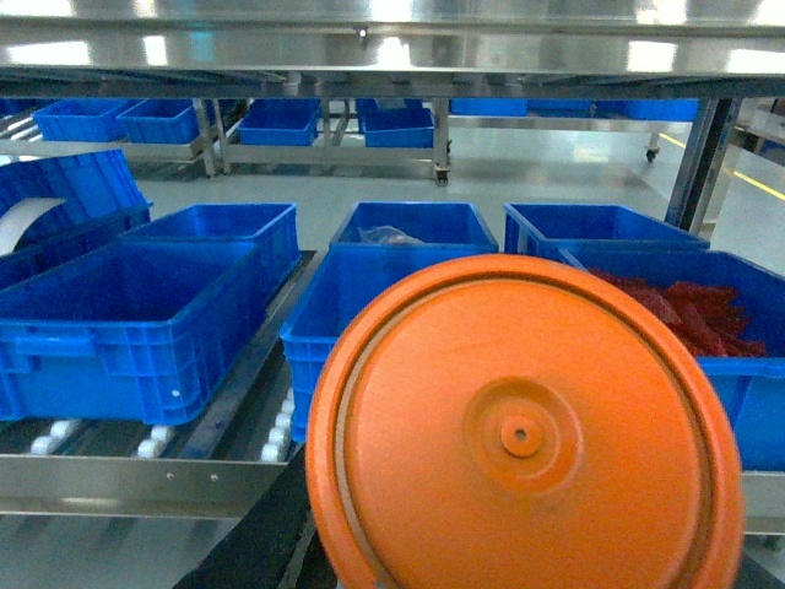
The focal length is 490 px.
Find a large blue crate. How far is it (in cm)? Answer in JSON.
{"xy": [568, 227], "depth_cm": 142.9}
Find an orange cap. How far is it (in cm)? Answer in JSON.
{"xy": [516, 432], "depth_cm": 7.3}
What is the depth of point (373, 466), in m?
0.069
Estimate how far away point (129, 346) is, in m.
0.640
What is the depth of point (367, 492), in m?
0.069
